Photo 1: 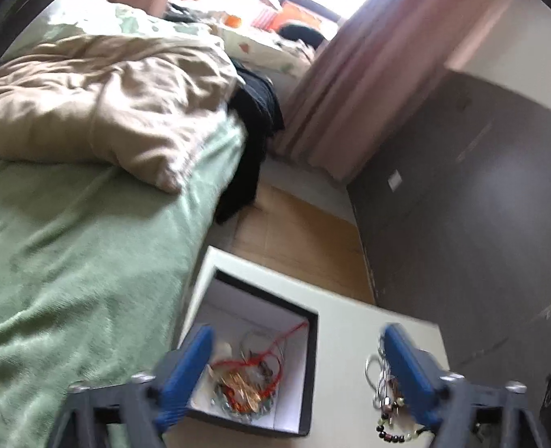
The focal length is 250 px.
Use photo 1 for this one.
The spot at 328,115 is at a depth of 138.3 centimeters.
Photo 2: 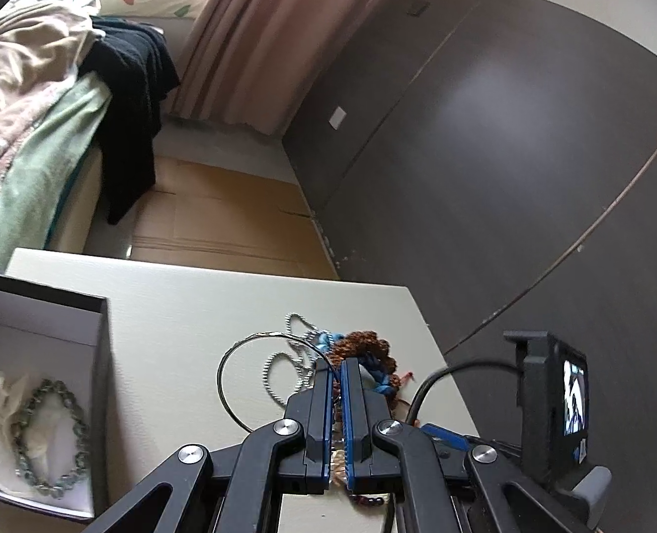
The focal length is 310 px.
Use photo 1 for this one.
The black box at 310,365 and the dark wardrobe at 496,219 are 85.5 centimeters apart.
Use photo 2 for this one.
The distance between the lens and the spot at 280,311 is 26.5 centimeters.
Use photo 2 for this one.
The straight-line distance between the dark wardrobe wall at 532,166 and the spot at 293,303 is 61.8 centimeters.
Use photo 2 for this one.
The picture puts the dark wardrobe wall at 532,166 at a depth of 55.2 centimeters.
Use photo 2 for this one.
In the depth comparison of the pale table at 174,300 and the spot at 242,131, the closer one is the pale table at 174,300.
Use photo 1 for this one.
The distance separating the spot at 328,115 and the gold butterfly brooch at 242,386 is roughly 148.2 centimeters.
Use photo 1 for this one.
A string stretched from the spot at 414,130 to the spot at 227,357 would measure 149.5 centimeters.
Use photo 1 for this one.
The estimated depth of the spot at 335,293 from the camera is 97.1 centimeters.
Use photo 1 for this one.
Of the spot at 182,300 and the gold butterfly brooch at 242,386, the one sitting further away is the spot at 182,300.
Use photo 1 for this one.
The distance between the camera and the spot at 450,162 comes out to 90.4 centimeters.
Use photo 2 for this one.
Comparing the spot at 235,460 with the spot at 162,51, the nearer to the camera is the spot at 235,460.
